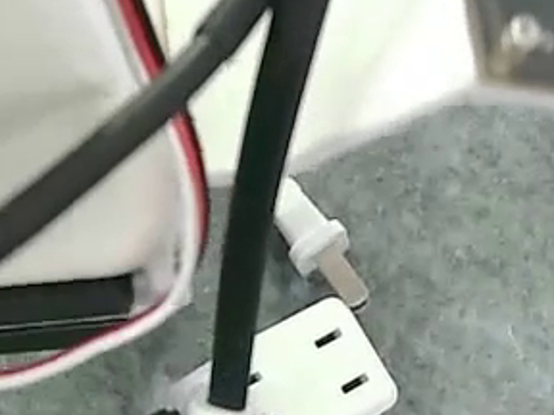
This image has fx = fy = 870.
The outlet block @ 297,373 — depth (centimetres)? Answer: 20.9 cm.
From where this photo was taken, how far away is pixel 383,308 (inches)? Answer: 9.1 in.
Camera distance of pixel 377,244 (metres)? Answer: 0.237 m.
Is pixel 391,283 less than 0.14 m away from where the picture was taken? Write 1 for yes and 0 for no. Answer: 0
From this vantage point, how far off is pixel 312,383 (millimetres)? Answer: 208 mm.
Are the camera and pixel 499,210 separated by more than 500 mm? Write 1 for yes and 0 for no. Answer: 0
